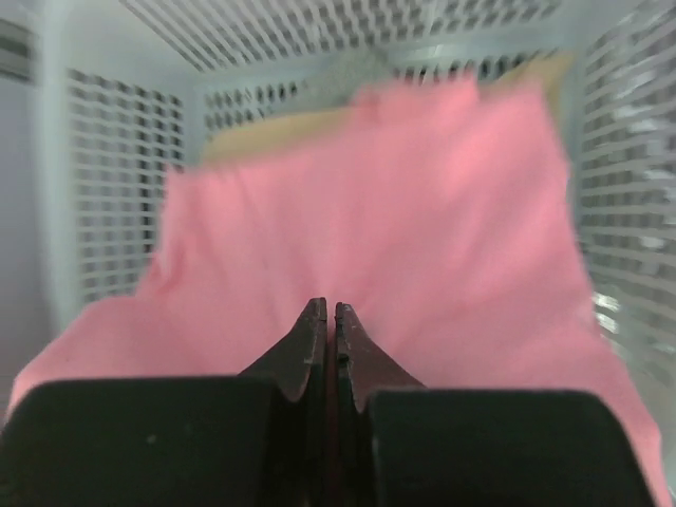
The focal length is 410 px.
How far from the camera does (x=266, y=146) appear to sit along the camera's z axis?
0.973 feet

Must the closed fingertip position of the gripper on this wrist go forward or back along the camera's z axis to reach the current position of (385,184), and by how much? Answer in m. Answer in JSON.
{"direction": "forward", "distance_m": 0.066}

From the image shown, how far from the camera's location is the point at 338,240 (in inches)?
8.25

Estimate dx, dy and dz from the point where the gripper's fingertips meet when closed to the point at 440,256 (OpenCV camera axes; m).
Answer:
(0.049, -0.020, 0.044)

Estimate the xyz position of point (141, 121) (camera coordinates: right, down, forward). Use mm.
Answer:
(-148, -101, 305)

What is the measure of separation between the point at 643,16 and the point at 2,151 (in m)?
0.404

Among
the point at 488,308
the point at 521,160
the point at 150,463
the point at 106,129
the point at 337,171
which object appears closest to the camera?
the point at 150,463

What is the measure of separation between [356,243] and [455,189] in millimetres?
56

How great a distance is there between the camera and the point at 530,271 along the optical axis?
0.593 ft

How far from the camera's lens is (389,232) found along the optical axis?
8.09 inches

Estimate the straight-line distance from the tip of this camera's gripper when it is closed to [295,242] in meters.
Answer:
0.078

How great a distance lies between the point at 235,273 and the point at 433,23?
204 mm

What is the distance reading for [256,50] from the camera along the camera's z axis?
296mm

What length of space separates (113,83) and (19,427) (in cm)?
31.5

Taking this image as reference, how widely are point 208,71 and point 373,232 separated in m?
0.217

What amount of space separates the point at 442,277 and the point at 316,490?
13.0cm

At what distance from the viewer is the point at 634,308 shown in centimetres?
21.3

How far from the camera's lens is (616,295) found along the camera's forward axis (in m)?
0.227

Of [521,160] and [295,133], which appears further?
[295,133]

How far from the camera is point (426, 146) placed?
21.6 cm

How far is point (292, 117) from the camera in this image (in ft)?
0.962

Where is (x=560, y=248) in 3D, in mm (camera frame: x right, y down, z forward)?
(98, -4, 182)

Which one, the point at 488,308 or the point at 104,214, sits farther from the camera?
the point at 104,214

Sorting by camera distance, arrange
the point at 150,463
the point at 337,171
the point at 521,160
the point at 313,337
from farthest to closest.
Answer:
1. the point at 337,171
2. the point at 521,160
3. the point at 313,337
4. the point at 150,463

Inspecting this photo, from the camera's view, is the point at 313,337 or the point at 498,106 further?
the point at 498,106

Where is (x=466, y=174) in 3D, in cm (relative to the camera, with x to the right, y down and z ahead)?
(6.3, -4.1, 20.5)

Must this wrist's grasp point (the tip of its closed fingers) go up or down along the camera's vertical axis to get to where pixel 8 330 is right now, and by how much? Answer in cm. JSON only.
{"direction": "down", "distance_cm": 3.5}
